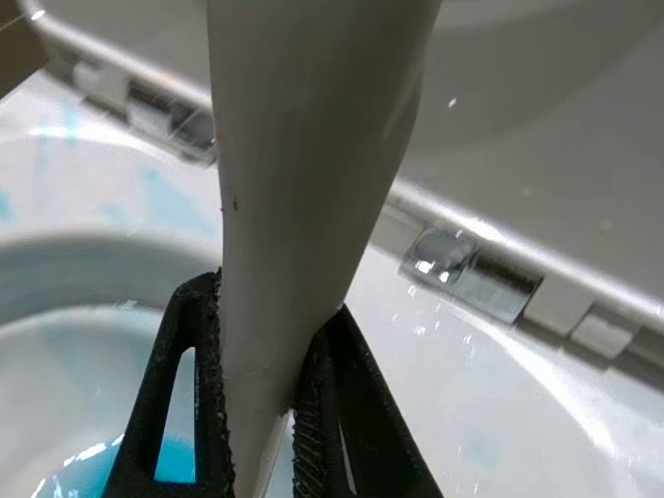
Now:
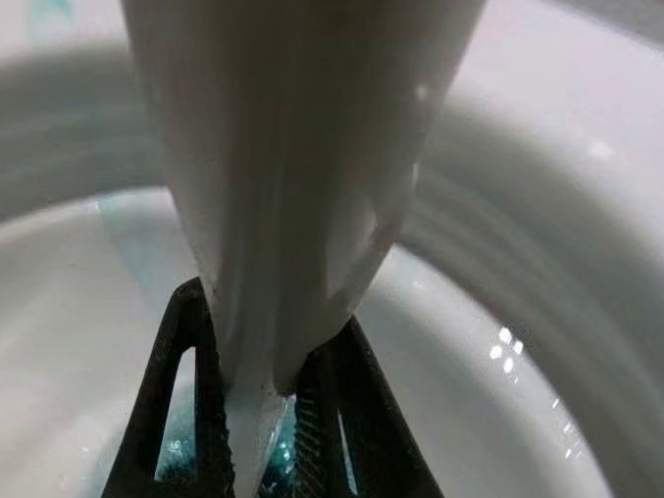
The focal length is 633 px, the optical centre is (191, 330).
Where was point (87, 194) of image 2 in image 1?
[30, 312]
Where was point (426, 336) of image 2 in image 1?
hidden
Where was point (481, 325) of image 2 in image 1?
hidden
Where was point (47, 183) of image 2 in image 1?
[3, 308]
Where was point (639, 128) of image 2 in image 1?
hidden
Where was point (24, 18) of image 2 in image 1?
out of view
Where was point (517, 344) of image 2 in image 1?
hidden
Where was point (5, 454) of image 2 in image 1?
out of view
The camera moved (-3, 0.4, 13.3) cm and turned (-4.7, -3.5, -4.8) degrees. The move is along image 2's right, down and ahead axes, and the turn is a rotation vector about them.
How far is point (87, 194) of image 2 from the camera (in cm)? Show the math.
In image 1: (30, 312)
Lens distortion: small
Without the rotation = (30, 312) rotated by (4.7, 3.5, 4.8) degrees = (74, 249)
Shift in y = 249 - 194 = 55 px
Pixels from centre = 249 - 330 = -81 px
Depth = (focal length * move down - pixels from centre * move ahead) / shift = (633 * 0.4 - (-81) * 13.3) / 55 = (253.2 - (-1077.3)) / 55 = 1330.5 / 55 = 24.2 cm
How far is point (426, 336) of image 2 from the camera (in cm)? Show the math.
In image 1: hidden, so can't triangulate
Depth by eye: about 22.6 cm
